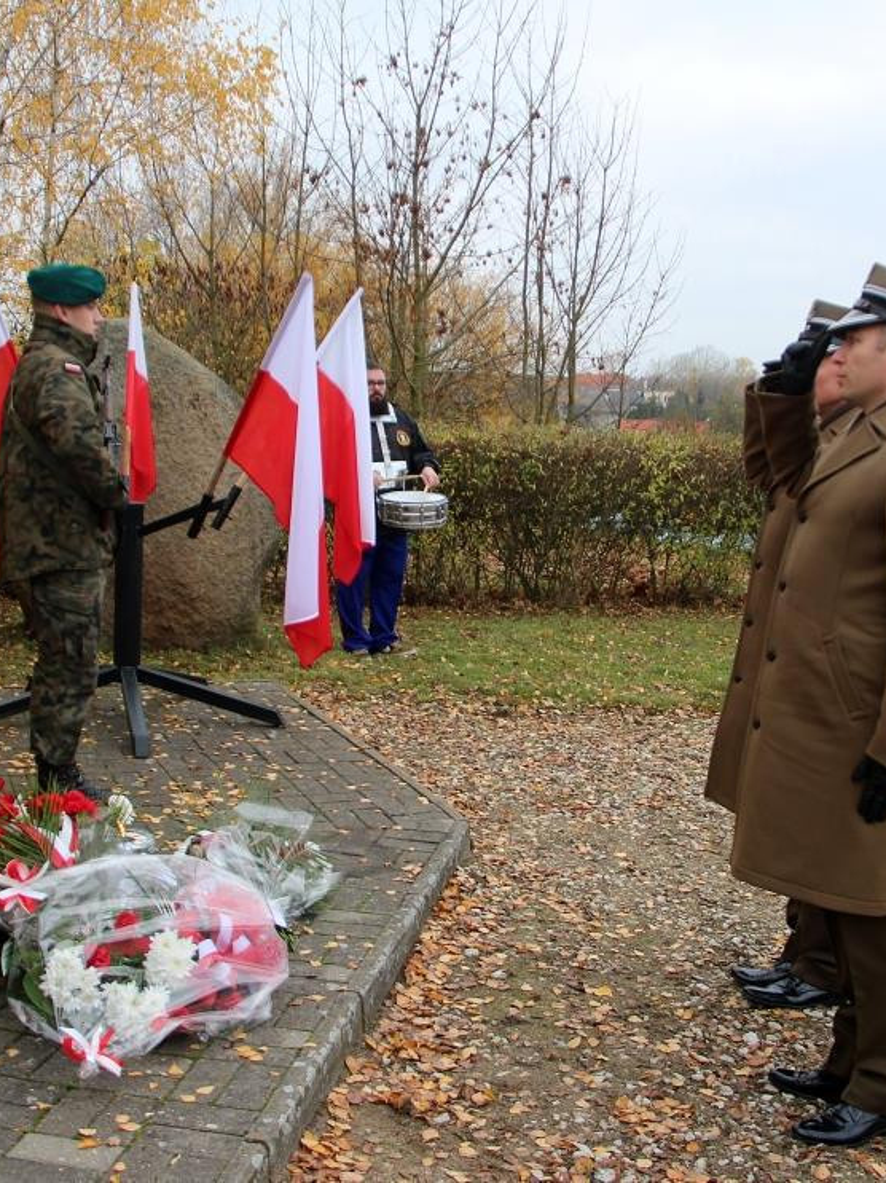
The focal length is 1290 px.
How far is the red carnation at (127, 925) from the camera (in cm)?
357.0
